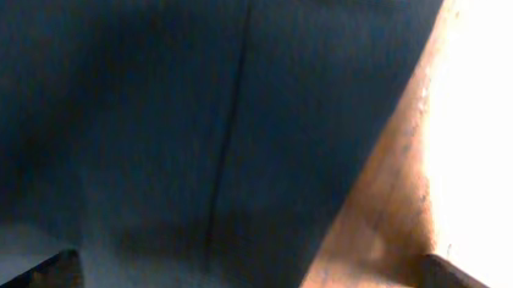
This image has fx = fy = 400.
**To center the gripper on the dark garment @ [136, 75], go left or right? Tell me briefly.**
Left.

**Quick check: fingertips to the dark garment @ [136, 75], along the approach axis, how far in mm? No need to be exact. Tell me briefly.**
Approx. 10 millimetres.

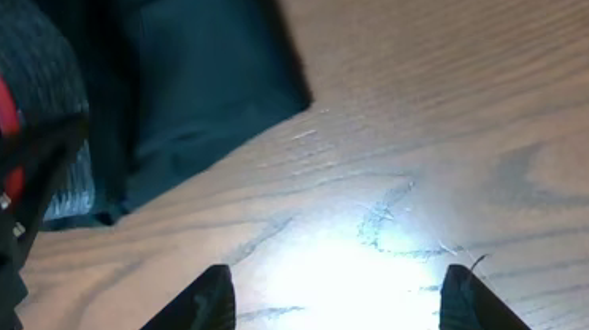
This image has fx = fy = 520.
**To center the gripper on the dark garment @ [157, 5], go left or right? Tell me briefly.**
Left.

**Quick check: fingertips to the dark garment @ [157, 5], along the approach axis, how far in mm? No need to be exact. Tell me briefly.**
Approx. 248 millimetres.

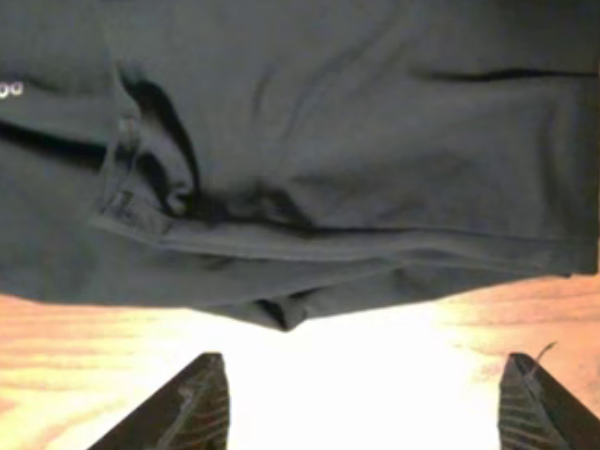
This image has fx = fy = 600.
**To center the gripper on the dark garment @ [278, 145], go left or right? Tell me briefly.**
Left.

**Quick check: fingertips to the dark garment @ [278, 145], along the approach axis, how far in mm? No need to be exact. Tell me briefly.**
Approx. 224 millimetres.

